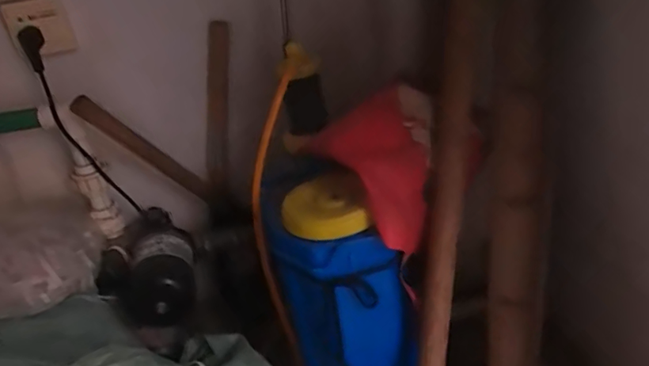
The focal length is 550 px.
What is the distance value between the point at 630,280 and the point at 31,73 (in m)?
1.054

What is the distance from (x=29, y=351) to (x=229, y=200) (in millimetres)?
423

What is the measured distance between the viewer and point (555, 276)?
786 mm

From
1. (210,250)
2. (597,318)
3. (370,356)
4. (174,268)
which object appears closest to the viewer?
(370,356)

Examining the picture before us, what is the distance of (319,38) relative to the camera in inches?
35.15

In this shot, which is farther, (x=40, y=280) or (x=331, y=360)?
(x=40, y=280)

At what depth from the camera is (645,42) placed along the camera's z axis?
2.250ft

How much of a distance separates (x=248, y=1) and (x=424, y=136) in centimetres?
48.3

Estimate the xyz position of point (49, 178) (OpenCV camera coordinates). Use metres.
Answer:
(-0.502, -0.008, 0.998)

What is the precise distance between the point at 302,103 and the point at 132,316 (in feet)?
1.462

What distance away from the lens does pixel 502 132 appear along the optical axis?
691 millimetres

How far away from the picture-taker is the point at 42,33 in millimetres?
862

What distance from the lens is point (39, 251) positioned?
830mm

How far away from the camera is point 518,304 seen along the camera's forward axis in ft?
2.410

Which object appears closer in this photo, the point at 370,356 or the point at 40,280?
the point at 370,356

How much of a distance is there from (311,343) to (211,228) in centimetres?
40.4

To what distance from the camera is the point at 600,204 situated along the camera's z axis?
2.481 feet

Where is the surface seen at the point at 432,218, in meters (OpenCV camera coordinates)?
(0.127, 0.041, 0.642)

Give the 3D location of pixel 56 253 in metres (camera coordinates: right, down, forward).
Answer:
(-0.407, 0.108, 0.831)

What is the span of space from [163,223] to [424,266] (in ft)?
1.664

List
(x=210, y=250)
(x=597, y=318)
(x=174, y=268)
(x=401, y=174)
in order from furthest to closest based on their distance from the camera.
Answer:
(x=210, y=250) → (x=174, y=268) → (x=597, y=318) → (x=401, y=174)

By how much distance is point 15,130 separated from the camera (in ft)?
2.870

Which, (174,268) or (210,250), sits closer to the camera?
(174,268)
